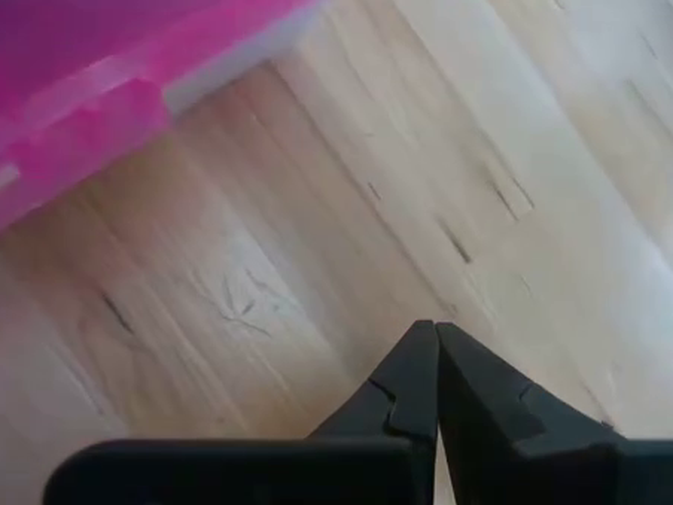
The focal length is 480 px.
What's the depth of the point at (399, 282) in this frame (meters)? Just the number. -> 0.129
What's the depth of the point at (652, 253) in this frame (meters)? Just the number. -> 0.165
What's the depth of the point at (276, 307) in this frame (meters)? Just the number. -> 0.116
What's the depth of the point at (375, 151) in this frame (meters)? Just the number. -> 0.137
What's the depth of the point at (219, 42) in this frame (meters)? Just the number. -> 0.105
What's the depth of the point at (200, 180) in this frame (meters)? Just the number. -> 0.115
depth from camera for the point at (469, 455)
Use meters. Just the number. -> 0.073
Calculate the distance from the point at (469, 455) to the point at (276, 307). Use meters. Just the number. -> 0.058
